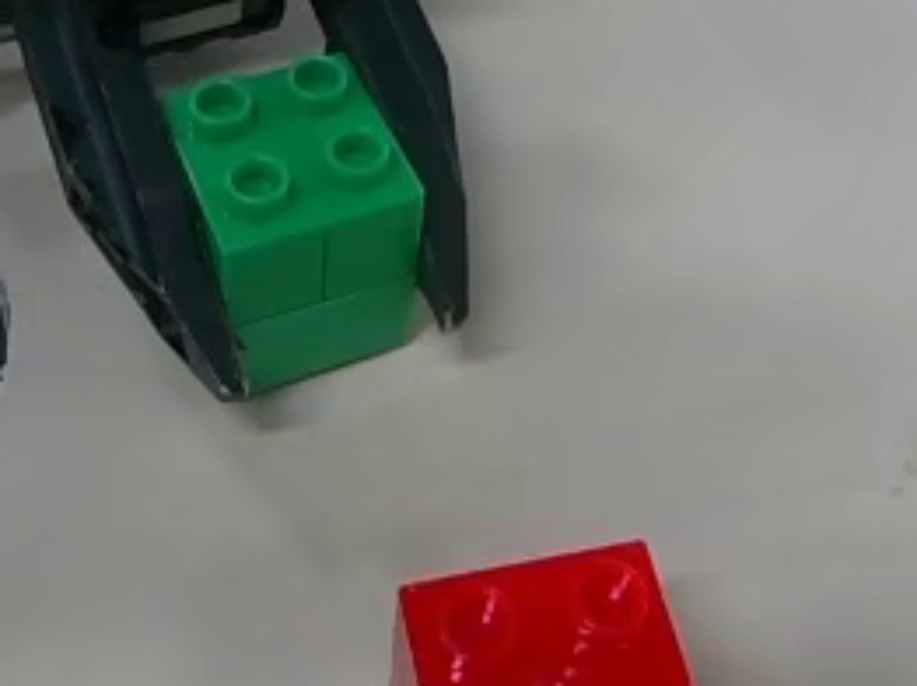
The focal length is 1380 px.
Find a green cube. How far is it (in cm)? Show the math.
Position in the image: (306, 187)
Edge pixels: (269, 71), (339, 295)
Apparent span = sqrt((339 - 269)^2 + (295 - 71)^2) = 235 px
Physical span: about 3.4 cm
Distance from the camera = focal length * physical span / apparent span = 1380 * 3.4 / 235 = 20.0 cm
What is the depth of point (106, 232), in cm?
20.1
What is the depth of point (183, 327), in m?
0.198
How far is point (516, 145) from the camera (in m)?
0.241
